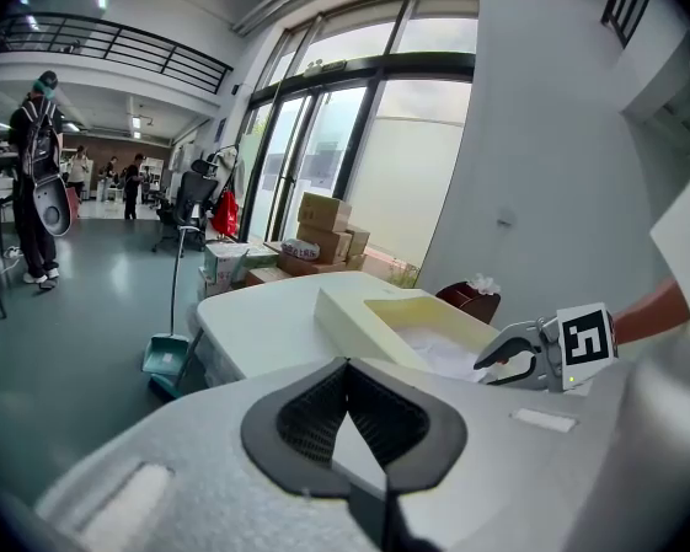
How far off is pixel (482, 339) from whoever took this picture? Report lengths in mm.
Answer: Somewhere near 326 mm.
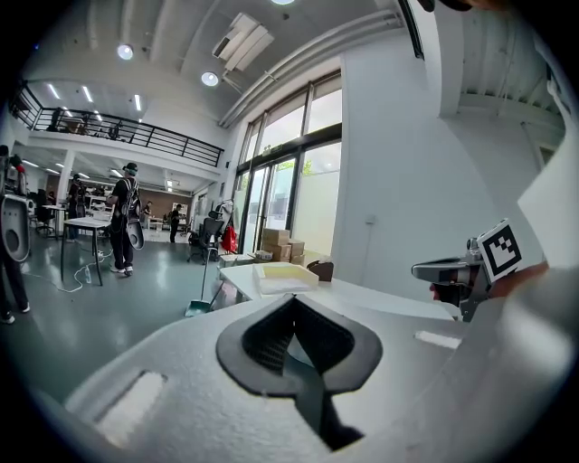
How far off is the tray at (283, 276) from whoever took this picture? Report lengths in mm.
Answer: Somewhere near 795 mm.
